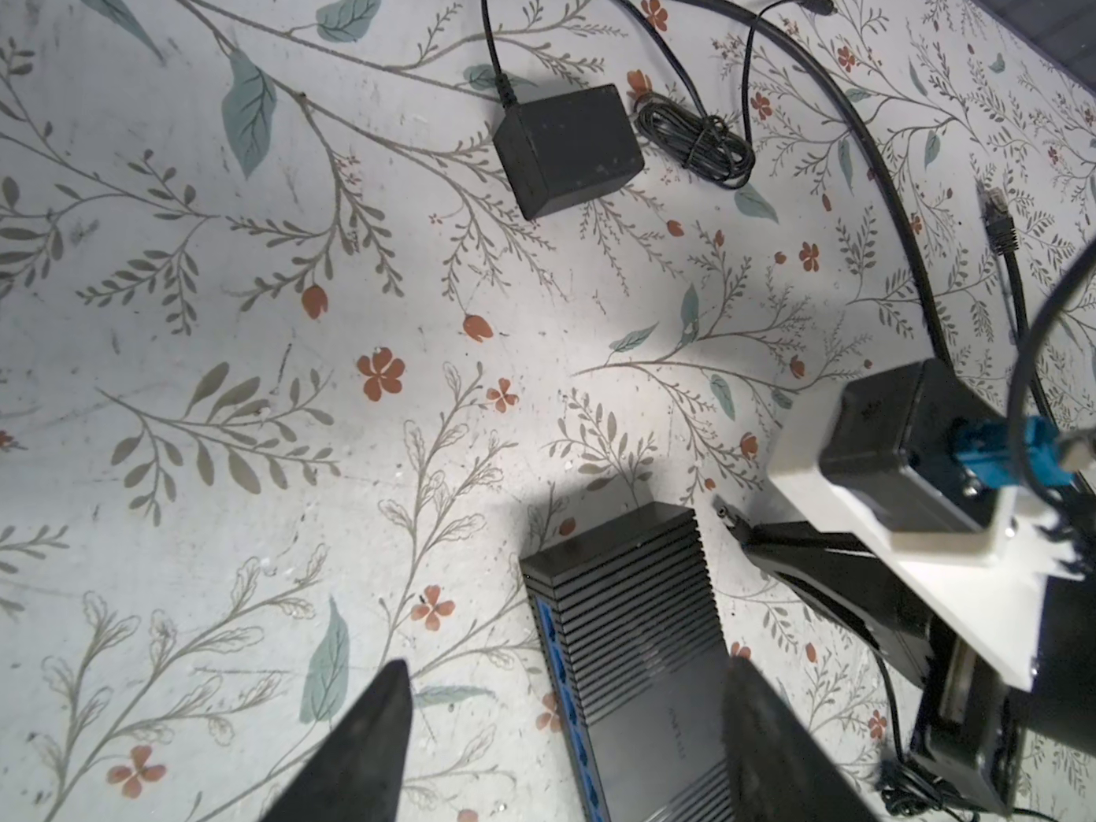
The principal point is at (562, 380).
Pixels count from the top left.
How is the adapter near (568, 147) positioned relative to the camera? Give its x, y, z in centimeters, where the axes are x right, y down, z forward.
(0.1, -8.5, 20.2)
